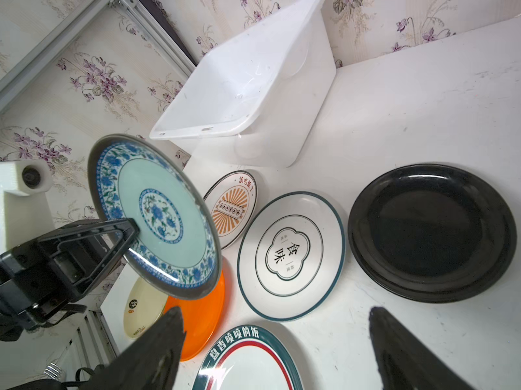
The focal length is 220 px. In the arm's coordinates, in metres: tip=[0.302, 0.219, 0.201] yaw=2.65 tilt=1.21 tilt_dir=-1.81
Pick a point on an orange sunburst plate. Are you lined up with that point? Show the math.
Orange sunburst plate: at (233, 206)
Spot straight below the gripper: (376, 350)
Offset right in the picture ≈ -0.216 m
Offset up in the picture ≈ 0.244 m
Picture right, in the arm's axes = (cos(yaw), sin(yaw)) = (cos(2.65), sin(2.65)) = (-0.882, 0.472)
Picture up, in the arm's axes = (-sin(yaw), cos(yaw)) = (-0.472, -0.882)
Move = offset right × picture right + offset up × picture up = -0.216 × (-0.882, 0.472) + 0.244 × (-0.472, -0.882) = (0.075, -0.317) m
Target = tip + move = (0.302, 0.219) + (0.075, -0.317) = (0.377, -0.098) m
Length of the move = √(0.075² + (-0.317)²) = 0.326 m
Lined up (within 0.02 m)? 0.326 ≥ 0.02, so no
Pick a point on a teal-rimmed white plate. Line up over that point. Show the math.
Teal-rimmed white plate: at (290, 256)
Spot straight below the gripper: (376, 350)
Offset right in the picture ≈ -0.089 m
Offset up in the picture ≈ 0.112 m
Picture right, in the arm's axes = (cos(yaw), sin(yaw)) = (cos(2.65), sin(2.65)) = (-0.882, 0.472)
Picture up, in the arm's axes = (-sin(yaw), cos(yaw)) = (-0.472, -0.882)
Move = offset right × picture right + offset up × picture up = -0.089 × (-0.882, 0.472) + 0.112 × (-0.472, -0.882) = (0.026, -0.141) m
Target = tip + move = (0.302, 0.219) + (0.026, -0.141) = (0.328, 0.078) m
Length of the move = √(0.026² + (-0.141)²) = 0.143 m
Already lined up (within 0.02 m)? 0.143 ≥ 0.02, so no
